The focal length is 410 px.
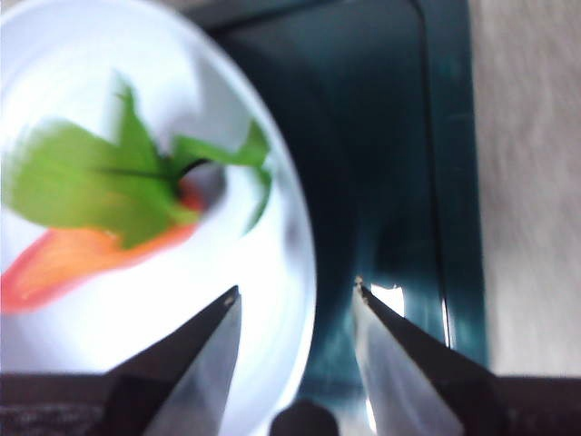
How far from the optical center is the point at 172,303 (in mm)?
193

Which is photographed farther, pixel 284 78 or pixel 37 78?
pixel 37 78

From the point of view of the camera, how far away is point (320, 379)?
0.171 meters

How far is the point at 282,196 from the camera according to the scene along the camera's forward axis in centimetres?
15.7

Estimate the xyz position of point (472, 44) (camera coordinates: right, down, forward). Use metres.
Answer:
(0.055, -0.054, 0.129)

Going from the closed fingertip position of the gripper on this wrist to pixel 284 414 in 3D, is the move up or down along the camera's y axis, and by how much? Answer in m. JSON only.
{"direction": "down", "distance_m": 0.026}

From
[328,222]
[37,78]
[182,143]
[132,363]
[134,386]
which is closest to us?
[134,386]

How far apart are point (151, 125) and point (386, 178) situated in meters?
0.099

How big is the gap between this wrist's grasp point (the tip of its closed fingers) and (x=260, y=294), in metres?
0.051

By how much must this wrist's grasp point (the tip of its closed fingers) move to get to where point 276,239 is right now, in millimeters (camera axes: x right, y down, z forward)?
(-9, -21, 40)

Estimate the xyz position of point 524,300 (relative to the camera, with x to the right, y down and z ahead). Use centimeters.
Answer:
(7.7, 2.8, 13.9)

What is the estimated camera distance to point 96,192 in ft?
0.333

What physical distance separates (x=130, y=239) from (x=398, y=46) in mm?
105

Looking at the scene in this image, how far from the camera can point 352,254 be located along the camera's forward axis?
0.515 ft

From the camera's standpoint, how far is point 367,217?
15.2 centimetres

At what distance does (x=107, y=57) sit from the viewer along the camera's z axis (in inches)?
6.88

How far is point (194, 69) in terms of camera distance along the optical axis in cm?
15.7

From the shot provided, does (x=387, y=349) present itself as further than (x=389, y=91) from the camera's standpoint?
No

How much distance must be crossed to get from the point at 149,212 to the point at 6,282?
133 millimetres

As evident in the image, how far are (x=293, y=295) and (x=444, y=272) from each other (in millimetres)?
55

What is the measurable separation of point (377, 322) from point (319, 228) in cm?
6.1

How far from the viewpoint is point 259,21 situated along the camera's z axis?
0.502 ft

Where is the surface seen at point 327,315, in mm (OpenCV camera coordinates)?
(12, 40, 165)

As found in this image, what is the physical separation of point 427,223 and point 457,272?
0.020 metres

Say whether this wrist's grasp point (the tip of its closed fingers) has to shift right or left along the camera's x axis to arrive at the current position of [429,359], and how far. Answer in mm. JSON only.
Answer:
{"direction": "right", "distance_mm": 27}

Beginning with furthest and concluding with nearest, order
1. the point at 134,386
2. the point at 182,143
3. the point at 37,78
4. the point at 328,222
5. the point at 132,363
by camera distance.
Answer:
1. the point at 37,78
2. the point at 328,222
3. the point at 182,143
4. the point at 132,363
5. the point at 134,386

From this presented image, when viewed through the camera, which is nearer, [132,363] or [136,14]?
[132,363]
